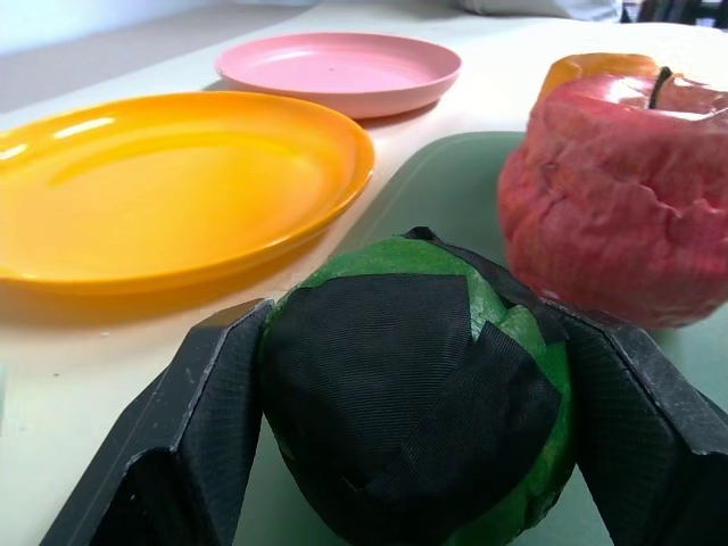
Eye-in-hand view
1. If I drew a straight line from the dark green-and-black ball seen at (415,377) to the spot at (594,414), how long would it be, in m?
0.033 metres.
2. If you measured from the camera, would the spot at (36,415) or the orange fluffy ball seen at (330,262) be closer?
I can't see the orange fluffy ball here.
